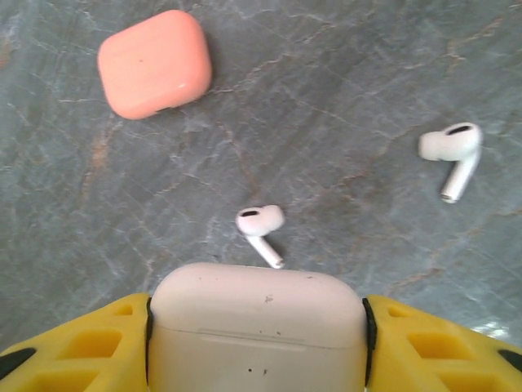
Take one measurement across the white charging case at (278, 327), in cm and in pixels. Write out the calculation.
Real size ≈ 4.9 cm
Edges: (153, 327), (365, 327)
Size in pixels = 365 - 153 = 212 px
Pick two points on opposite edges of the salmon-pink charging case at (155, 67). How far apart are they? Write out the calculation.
Real size ≈ 4.3 cm
Edges: (140, 23), (169, 107)
Size in pixels = √((169 - 140)² + (107 - 23)²) = 89 px
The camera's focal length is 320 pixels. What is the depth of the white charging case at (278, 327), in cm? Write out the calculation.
Depth = focal length × real size / size in pixels = 320 × 4.9 / 212 = 7.4 cm
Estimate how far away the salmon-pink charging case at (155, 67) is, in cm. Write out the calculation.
Depth = focal length × real size / size in pixels = 320 × 4.3 / 89 = 15.5 cm
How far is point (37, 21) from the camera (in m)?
0.20
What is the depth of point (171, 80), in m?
0.15
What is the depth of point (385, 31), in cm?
14.4
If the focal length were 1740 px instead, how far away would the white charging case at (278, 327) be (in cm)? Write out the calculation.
Depth = focal length × real size / size in pixels = 1740 × 4.9 / 212 = 40.2 cm
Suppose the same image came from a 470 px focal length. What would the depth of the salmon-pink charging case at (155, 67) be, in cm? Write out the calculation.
Depth = focal length × real size / size in pixels = 470 × 4.3 / 89 = 22.7 cm
